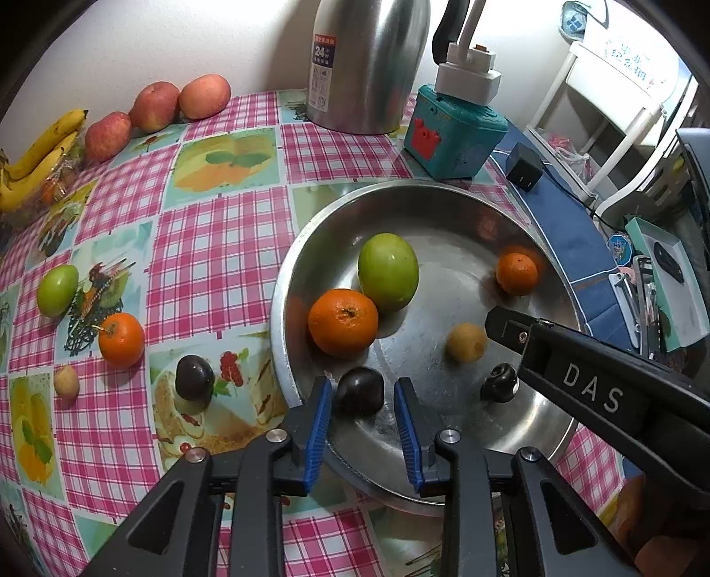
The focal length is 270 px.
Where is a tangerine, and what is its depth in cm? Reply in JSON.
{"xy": [344, 317], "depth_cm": 14.3}
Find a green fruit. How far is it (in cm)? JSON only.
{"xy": [388, 267], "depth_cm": 15.7}
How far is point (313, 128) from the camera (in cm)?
26.4
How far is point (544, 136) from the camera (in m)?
0.402
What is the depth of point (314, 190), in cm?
21.9
